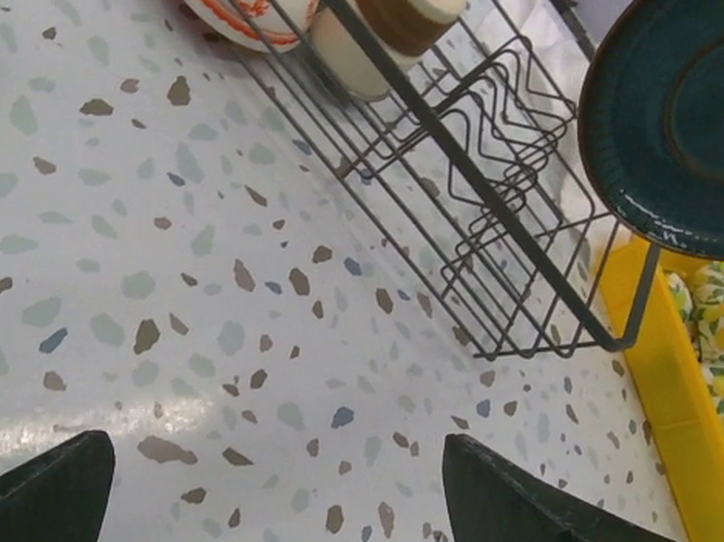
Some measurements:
Which object is farther from the gripper's fingertips in 3D space, the plate @ [686, 132] or the small cup @ [215, 10]?
=> the small cup
Image-space vertical direction needed to move the rack @ [490, 193] onto the small cup @ [215, 10]: up or down?
=> up
Which direction, right or left, gets the plate @ [686, 132] over to the rack @ [490, 193]?
=> left
